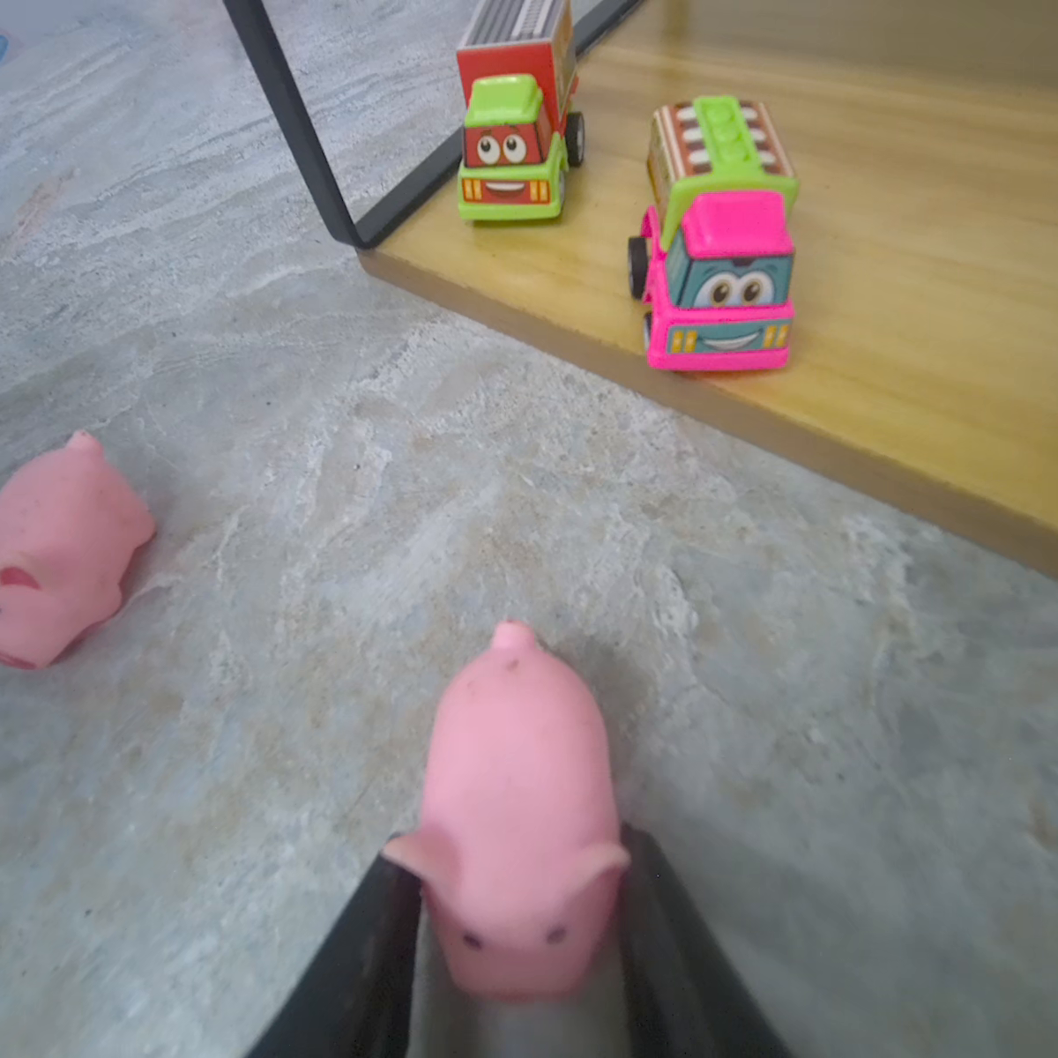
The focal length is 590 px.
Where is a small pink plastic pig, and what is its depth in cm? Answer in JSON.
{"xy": [36, 567], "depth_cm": 12.4}
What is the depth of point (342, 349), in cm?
17.9
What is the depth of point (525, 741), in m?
0.089
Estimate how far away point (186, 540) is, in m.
0.152
